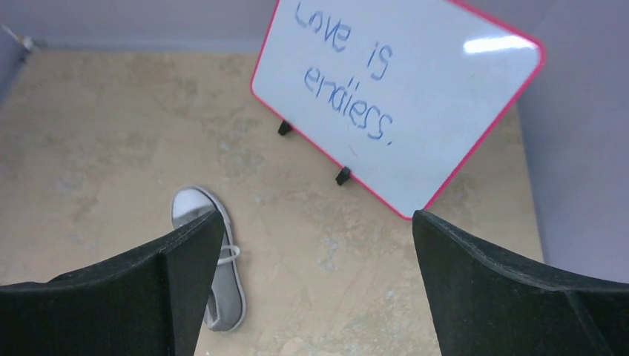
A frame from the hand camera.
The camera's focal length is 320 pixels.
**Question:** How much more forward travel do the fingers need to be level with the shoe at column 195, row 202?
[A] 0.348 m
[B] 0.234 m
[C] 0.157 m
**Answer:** B

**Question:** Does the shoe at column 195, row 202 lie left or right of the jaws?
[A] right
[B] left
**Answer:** B

